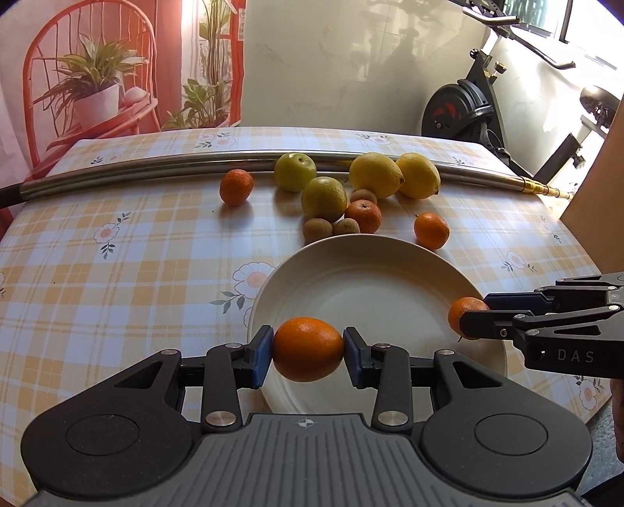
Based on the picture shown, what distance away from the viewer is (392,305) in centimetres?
23.8

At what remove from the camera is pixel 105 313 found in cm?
20.0

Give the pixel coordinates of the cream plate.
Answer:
(370, 280)

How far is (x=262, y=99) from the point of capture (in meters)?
1.23

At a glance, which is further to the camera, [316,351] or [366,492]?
[316,351]

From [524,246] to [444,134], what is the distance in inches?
42.59

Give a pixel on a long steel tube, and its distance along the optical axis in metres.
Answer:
[156,172], 0.317 metres

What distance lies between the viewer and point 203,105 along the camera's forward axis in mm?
893

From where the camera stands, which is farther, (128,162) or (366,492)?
(128,162)

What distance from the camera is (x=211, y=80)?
86.6 centimetres

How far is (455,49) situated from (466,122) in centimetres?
63.1

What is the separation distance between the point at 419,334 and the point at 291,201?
0.639 ft

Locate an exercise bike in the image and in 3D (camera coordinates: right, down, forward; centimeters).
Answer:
(468,105), at (70.5, -69.0, 99.3)

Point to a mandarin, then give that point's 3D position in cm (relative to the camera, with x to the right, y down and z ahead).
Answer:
(307, 348), at (0.1, 3.8, 12.6)

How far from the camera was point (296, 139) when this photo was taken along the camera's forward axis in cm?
43.9

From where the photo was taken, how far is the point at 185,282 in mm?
233

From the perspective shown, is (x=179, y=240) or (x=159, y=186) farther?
(x=159, y=186)

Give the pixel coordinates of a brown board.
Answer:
(600,187)

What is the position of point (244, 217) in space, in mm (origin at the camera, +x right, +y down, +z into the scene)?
(-64, -47, 294)

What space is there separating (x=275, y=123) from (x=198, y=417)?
1438 millimetres

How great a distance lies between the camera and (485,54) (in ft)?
2.66

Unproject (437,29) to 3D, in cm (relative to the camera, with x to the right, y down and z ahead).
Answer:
(70.0, -125.0, 105.7)

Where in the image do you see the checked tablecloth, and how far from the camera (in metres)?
(117, 273), 0.229 metres
